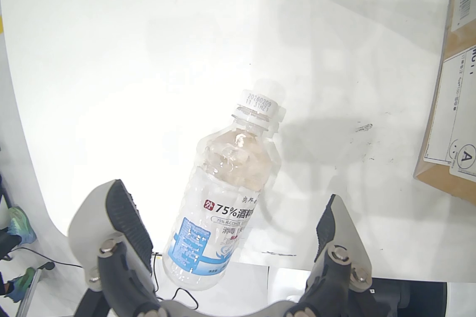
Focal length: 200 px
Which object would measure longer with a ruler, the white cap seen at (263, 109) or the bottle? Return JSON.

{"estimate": "bottle"}

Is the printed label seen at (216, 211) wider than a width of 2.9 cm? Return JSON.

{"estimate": true}

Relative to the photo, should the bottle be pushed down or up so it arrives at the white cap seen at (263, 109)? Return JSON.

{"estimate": "up"}

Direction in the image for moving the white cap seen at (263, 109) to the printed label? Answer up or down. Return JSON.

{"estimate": "down"}

